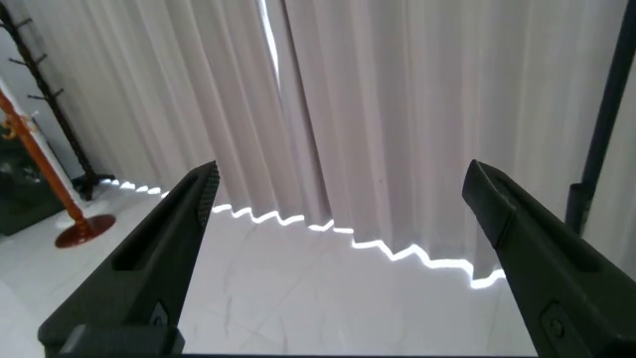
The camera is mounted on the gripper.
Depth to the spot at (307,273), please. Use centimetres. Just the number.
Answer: 144.7
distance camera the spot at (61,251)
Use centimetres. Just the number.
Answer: 199.8
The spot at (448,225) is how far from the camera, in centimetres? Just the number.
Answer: 135.5
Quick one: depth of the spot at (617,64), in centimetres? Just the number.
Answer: 42.3
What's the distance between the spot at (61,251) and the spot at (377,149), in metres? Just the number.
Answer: 2.038
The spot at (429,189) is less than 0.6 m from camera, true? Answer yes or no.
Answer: No
